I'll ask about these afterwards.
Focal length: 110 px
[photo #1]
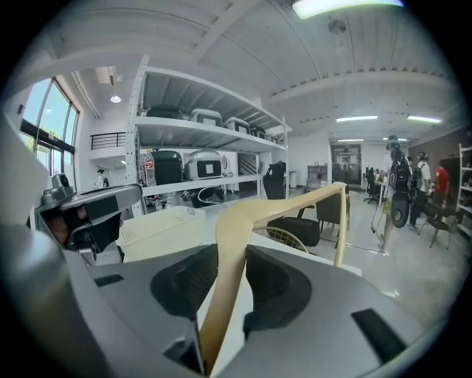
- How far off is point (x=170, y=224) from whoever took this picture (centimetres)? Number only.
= 55.4
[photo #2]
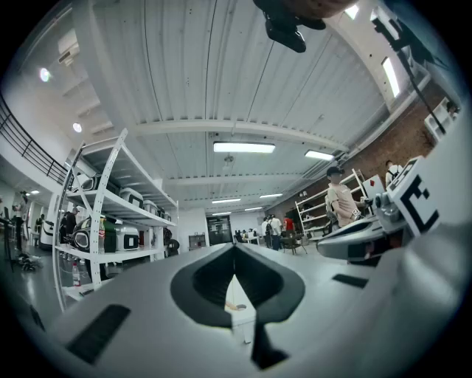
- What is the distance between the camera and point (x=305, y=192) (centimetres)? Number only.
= 453.7
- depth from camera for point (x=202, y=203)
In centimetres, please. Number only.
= 529.4
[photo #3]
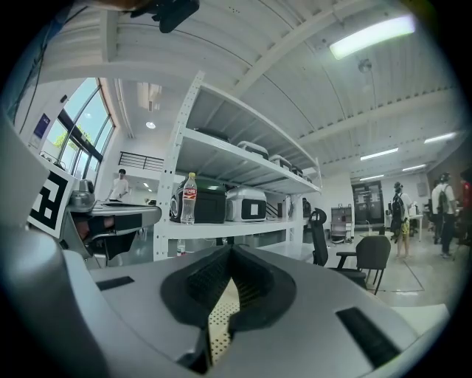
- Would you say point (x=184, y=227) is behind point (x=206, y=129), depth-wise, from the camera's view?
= no
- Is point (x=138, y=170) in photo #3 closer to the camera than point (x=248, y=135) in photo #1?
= no
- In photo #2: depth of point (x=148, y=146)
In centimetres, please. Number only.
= 183.8
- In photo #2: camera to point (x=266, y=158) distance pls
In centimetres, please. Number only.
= 299.9
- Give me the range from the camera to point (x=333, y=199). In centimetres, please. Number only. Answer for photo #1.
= 106.6
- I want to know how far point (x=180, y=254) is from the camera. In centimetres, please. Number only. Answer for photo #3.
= 77.4
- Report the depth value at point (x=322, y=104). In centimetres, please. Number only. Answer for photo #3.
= 132.5
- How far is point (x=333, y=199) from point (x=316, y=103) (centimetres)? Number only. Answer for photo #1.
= 276.5
